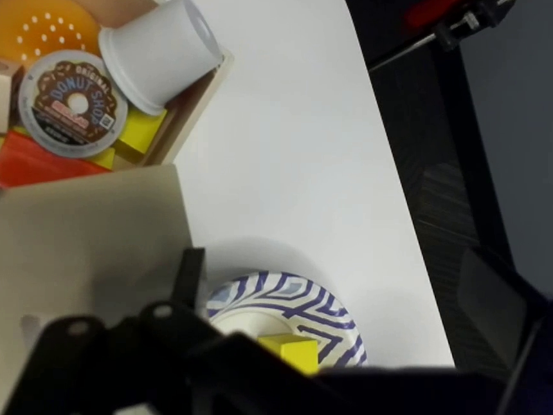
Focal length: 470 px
What distance is there between the lid at [20, 254] and the spot at pixel [512, 163]? Give it in m. Leave out the unit. -> 1.623
Is distance camera to the lid at [20, 254] smaller than 0.2 metres? Return a boolean. -> true
Would the spot at pixel [243, 300] be farther from the viewpoint than the spot at pixel [261, 31]? Return a boolean. -> false
How far off is the spot at pixel [512, 163] from whoever took this picture? Give it in m. Leave out the unit. -> 1.534
Find the depth of the spot at pixel [534, 230]. Give it in m. Leave out the unit. -> 1.502
Say the depth of the spot at pixel [481, 92]. Give it in m. Leave out the unit. -> 1.592
Where along the depth axis is the spot at pixel [2, 32], counting from the camera? Give it in m. Leave out the unit. -> 0.233
